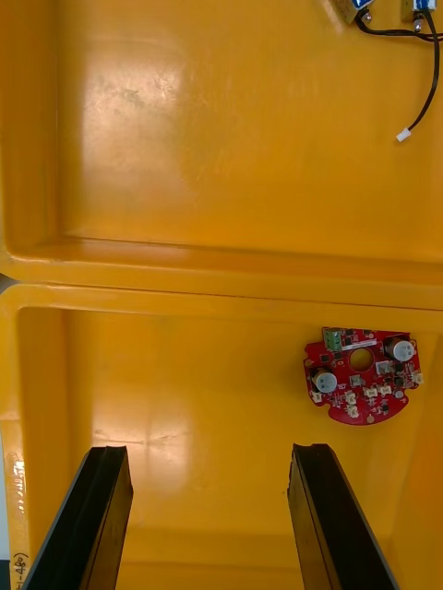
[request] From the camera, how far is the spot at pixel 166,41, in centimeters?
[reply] 24.1 cm
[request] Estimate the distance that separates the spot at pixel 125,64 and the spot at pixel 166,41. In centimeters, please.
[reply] 3.1 cm
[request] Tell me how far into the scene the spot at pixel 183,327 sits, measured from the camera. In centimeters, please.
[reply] 28.9 cm
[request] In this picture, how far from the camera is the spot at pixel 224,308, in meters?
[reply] 0.218 m
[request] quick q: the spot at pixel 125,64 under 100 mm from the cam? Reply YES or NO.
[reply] NO
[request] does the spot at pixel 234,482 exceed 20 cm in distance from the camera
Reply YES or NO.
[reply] YES
